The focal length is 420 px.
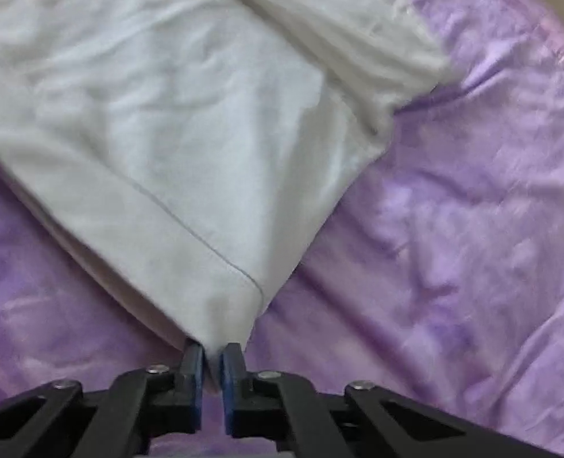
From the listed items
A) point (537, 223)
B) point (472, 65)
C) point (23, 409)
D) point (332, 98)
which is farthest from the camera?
point (472, 65)

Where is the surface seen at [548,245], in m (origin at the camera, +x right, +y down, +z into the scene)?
(0.371, 0.017, 0.511)

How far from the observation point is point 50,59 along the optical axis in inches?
10.87

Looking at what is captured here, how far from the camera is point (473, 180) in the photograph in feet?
1.602

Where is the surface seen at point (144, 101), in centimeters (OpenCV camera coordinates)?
(-10.1, -9.7, 30.3)

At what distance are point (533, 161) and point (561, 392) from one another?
327mm

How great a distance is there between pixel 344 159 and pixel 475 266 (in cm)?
18.3

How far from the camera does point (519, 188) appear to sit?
0.517m

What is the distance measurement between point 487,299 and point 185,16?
0.418 meters

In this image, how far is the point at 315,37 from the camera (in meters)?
0.440

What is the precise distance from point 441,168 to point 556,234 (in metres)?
0.233

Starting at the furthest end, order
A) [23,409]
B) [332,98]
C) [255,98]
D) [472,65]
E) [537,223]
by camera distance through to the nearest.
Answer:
[472,65]
[537,223]
[332,98]
[255,98]
[23,409]

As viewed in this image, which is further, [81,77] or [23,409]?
[81,77]

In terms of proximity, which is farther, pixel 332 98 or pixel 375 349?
pixel 332 98

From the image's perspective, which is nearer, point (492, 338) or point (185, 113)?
point (185, 113)

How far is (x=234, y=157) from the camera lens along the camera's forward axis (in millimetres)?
320

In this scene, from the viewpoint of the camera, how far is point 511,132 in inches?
22.27

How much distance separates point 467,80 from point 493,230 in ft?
0.770

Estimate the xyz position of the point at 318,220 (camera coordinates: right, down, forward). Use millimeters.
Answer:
(29, -7, 340)

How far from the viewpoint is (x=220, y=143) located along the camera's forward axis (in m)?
0.322

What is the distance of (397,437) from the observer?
0.068 meters

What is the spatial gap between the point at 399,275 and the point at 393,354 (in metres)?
0.077

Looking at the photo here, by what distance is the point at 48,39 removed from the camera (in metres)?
0.282
